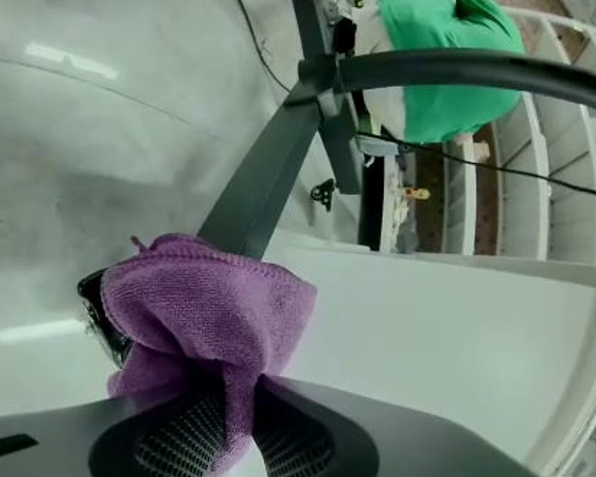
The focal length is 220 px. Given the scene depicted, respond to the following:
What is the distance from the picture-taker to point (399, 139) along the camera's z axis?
66.4 centimetres

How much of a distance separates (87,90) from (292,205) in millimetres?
398

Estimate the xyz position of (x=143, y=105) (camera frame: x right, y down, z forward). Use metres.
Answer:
(-0.142, -0.138, 0.168)

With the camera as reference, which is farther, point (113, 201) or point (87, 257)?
point (113, 201)

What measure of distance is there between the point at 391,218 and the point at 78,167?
1.27 meters

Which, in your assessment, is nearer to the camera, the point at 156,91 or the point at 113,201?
the point at 113,201

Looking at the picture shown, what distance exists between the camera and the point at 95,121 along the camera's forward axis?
5.03 inches

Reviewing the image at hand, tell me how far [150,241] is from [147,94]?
0.15m

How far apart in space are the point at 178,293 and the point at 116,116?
18.7cm

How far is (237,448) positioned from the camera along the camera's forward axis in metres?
0.07

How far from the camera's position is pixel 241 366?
8.2 cm

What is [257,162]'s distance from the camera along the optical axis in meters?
0.19

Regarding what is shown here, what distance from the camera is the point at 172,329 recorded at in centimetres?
7.6

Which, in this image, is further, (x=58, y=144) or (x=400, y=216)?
(x=400, y=216)

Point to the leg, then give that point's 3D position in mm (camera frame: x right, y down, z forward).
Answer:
[263, 193], at (-25, -34, 163)

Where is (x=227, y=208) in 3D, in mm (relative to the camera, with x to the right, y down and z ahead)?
(-54, -24, 163)

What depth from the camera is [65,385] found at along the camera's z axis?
9.4 cm

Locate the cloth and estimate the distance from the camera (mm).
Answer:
(205,316), 82 mm

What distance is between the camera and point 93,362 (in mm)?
122
